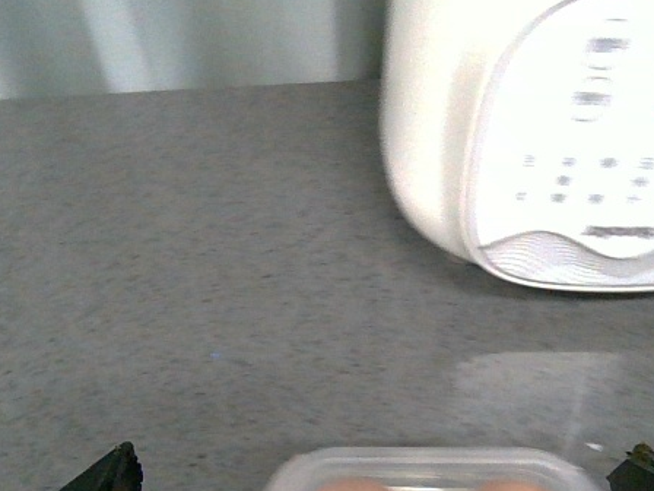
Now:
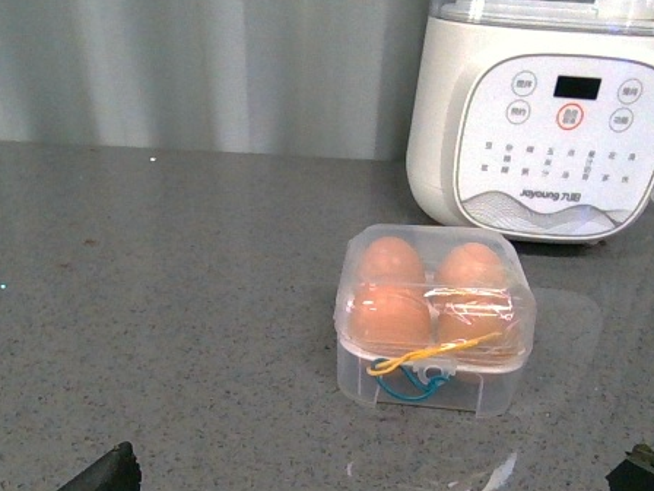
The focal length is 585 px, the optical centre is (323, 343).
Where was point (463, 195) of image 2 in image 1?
[481, 237]
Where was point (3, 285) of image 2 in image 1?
out of view
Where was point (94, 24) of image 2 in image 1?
out of view
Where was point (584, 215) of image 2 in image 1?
out of view
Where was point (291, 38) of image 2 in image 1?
out of view
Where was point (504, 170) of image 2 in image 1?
[557, 198]
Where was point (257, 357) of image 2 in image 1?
out of view
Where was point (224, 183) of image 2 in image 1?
[111, 171]
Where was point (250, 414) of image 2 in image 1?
out of view
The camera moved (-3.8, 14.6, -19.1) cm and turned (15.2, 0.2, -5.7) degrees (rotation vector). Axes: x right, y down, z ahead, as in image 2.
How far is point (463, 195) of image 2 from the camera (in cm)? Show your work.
Same point in image 1: (481, 237)
Lens distortion: small
With the camera's turn undone = (481, 237) rotated by (-15.2, -0.2, 5.7) degrees = (479, 409)
Shift in y = 409 - 195 = 214 px
Pixels from centre = 409 - 343 = 66 px
Depth = (focal length · move down - pixels from centre · move ahead) / shift = (585 · 14.6 - 66 · (-19.1)) / 214 = (8541 - (-1260.6)) / 214 = 9801.6 / 214 = 45.8 cm
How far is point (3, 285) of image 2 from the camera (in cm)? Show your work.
Same point in image 1: out of view, so can't triangulate
Depth ≈ 40.3 cm
